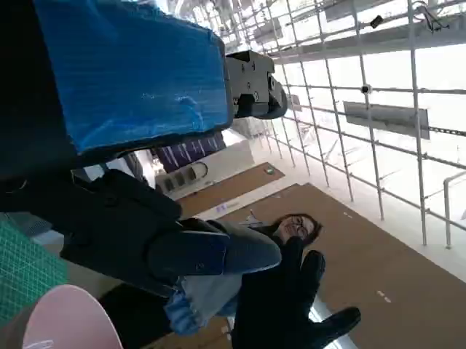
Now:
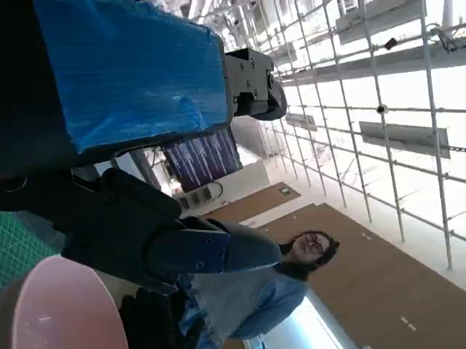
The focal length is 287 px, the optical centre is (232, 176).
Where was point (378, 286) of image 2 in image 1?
[358, 263]
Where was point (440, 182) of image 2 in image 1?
[419, 162]
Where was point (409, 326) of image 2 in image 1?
[385, 299]
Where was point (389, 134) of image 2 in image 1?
[372, 115]
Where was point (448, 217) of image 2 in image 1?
[425, 196]
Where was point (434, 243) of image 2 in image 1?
[411, 221]
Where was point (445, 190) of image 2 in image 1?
[423, 169]
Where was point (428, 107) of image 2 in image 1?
[410, 87]
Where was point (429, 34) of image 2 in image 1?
[415, 12]
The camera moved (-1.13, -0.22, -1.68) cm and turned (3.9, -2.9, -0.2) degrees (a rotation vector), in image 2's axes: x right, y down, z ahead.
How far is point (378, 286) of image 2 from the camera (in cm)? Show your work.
Match in image 1: (358, 263)
Lens distortion: small
Without the rotation = (358, 263) rotated by (-3.9, 2.9, 0.2) degrees = (379, 288)
Shift in y = 288 - 286 = 2 px, too small to triangulate
Estimated depth: about 229.6 cm
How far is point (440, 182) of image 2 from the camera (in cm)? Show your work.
Match in image 1: (419, 162)
Lens distortion: small
Without the rotation = (419, 162) rotated by (-3.9, 2.9, 0.2) degrees = (440, 182)
Shift in x = 440 - 440 = 0 px, too small to triangulate
Estimated depth: about 260.5 cm
